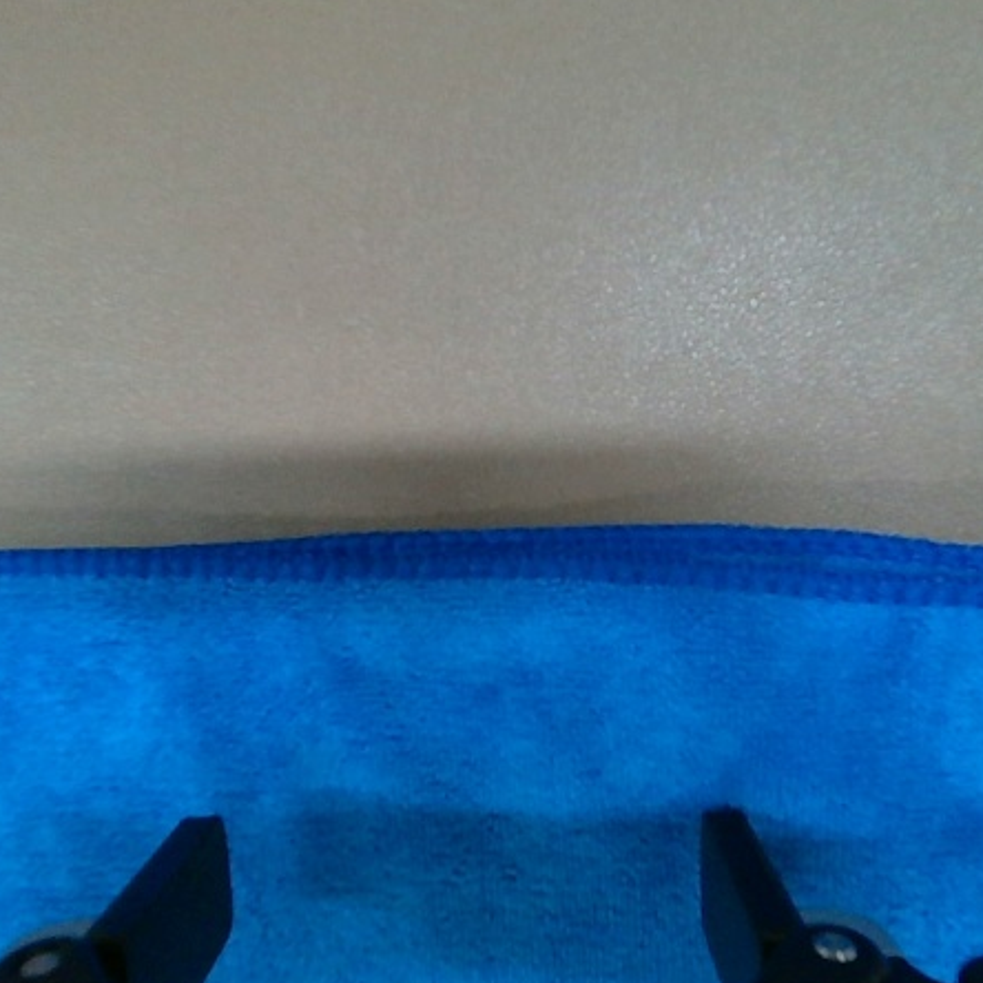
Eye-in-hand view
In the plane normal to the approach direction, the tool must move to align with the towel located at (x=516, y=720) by 1.0 cm to the right and 2.7 cm up.
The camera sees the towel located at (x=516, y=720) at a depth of 14.9 cm.
